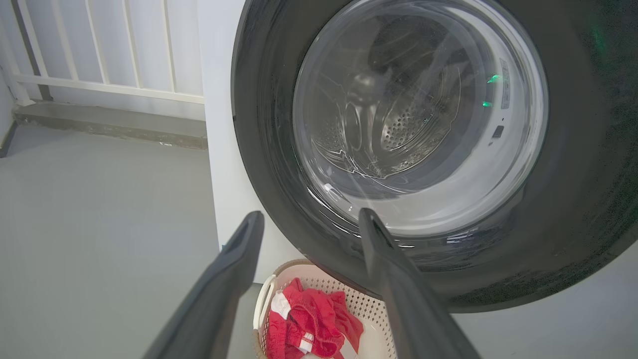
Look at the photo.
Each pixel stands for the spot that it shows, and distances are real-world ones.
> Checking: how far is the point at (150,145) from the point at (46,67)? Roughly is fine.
0.68 metres
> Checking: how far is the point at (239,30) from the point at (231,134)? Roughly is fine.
0.16 metres
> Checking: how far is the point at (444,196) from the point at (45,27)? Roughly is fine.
1.74 metres
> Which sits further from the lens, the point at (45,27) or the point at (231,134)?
the point at (45,27)
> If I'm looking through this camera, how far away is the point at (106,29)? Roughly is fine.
1.03 metres
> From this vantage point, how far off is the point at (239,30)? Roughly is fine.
0.32 metres
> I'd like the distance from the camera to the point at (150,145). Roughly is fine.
1.16 metres
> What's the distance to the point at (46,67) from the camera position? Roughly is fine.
1.15 metres
